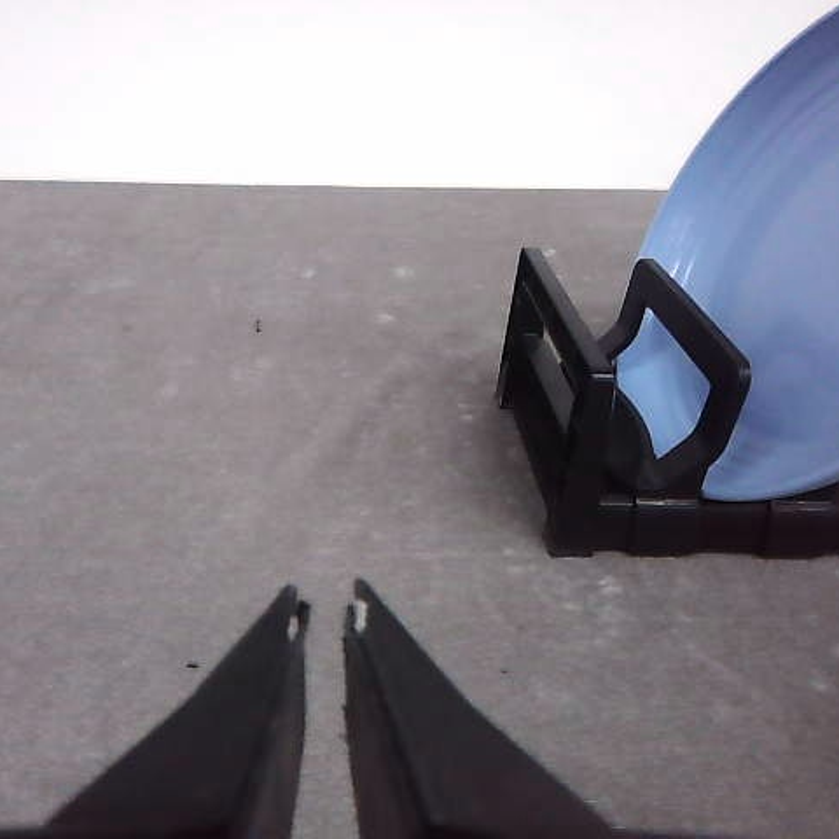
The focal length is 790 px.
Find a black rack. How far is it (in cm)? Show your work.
Position in the image: (612, 497)
Endpoints: (680, 552), (682, 288)
Span in pixels = √((682 - 680)² + (552 - 288)²) = 264 px
Actual span ≈ 10.6 cm
Distance from the camera = focal length · actual span / span in pixels = 790 · 10.6 / 264 = 31.7 cm
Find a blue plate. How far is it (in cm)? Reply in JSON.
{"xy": [755, 228], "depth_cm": 35.8}
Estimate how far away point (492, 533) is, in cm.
31.7
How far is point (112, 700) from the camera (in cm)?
24.7
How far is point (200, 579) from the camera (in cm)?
29.2
